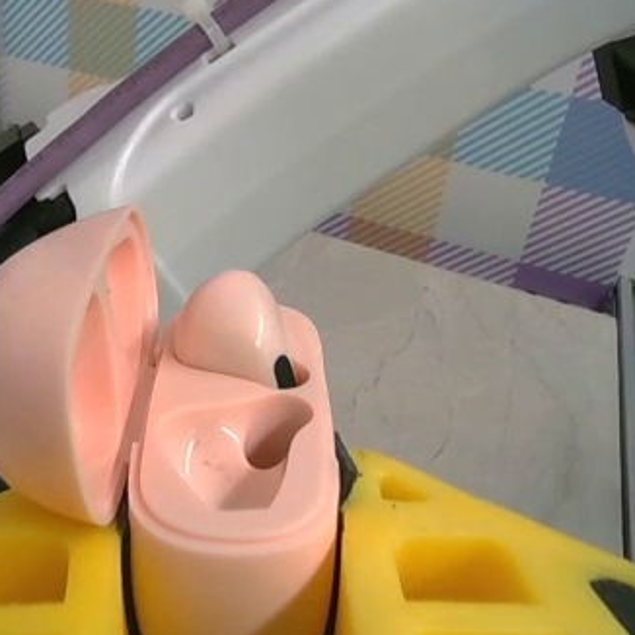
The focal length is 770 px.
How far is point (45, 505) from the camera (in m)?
0.068
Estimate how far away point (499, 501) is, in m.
0.483
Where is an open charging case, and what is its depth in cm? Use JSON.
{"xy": [223, 522], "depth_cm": 6.6}
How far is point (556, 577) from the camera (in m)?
0.061
